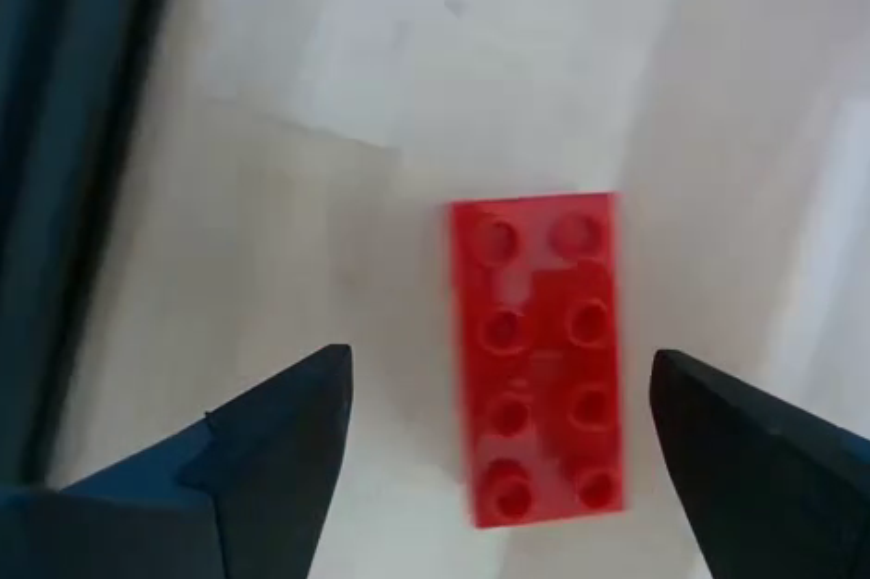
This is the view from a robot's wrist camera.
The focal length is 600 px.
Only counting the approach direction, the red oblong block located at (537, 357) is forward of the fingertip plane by 6 mm.
